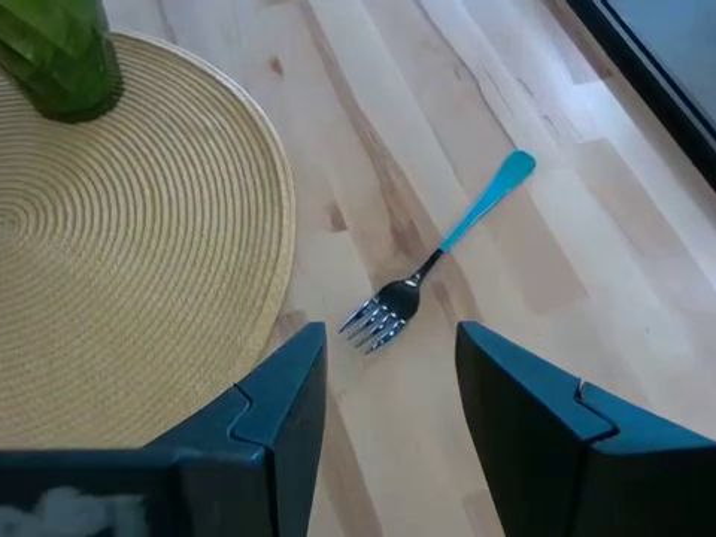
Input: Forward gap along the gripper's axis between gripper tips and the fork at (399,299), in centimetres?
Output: 17.6
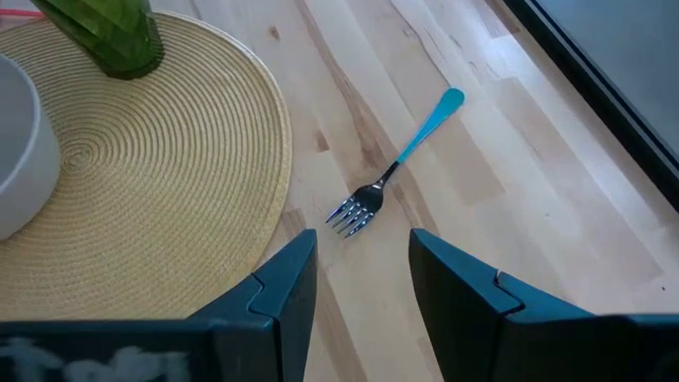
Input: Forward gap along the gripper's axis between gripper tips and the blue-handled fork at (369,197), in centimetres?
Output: 17.7
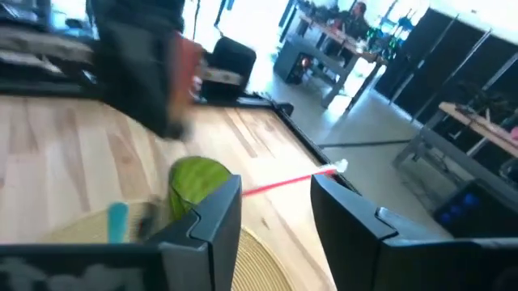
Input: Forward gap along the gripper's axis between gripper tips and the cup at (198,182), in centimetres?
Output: 22.8
